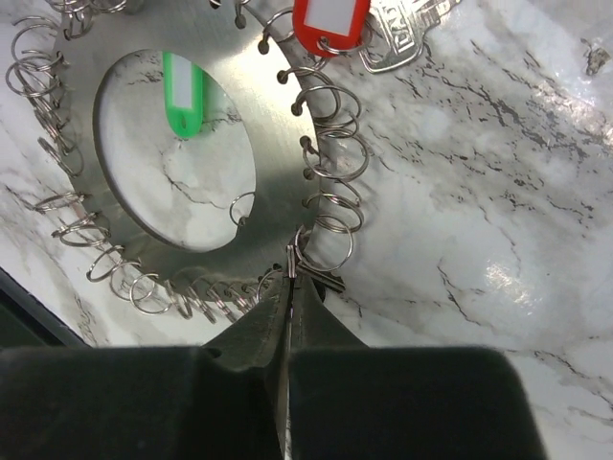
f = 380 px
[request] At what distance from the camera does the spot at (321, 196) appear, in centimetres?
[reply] 14.8 cm
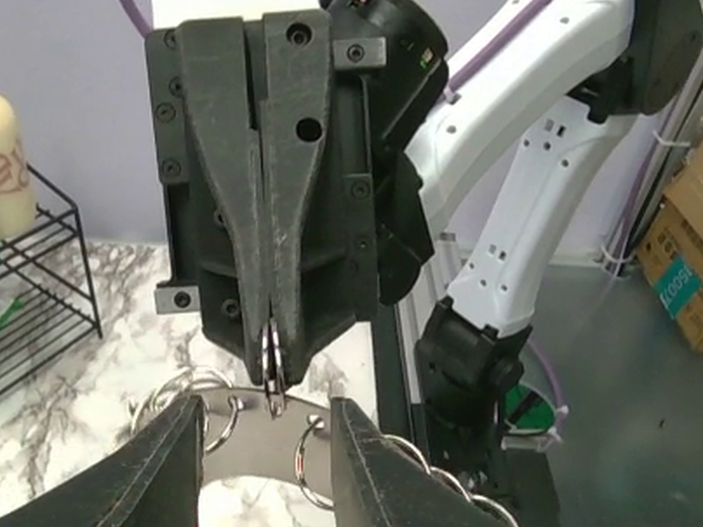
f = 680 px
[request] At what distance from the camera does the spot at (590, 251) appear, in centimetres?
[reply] 93.7 cm
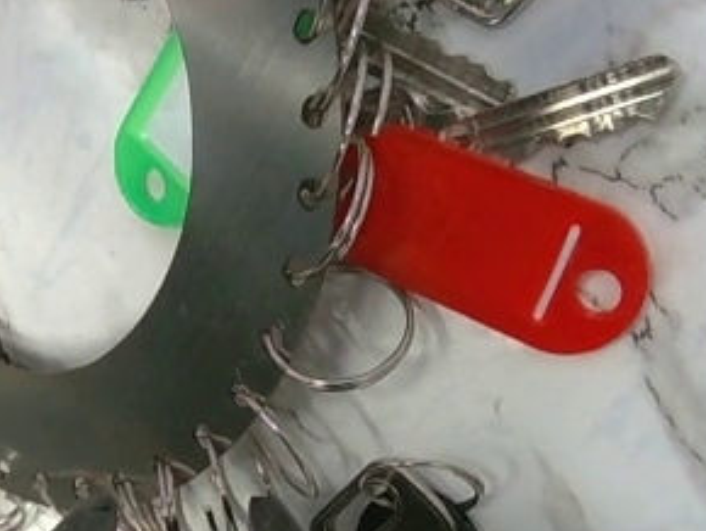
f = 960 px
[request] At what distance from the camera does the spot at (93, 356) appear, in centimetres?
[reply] 18.0 cm
